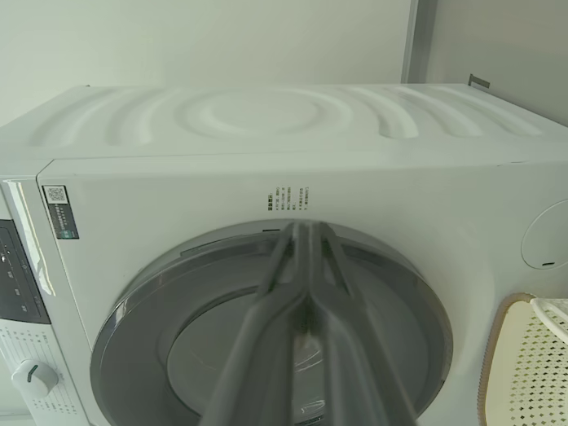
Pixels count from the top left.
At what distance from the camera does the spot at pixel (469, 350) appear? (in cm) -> approximately 57.2 cm
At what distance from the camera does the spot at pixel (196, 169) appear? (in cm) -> approximately 44.9 cm
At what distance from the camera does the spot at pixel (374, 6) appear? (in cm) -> approximately 99.5 cm
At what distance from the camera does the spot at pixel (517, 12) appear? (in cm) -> approximately 71.6 cm
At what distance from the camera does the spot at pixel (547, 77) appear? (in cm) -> approximately 64.4 cm
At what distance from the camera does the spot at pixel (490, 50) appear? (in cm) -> approximately 80.0 cm
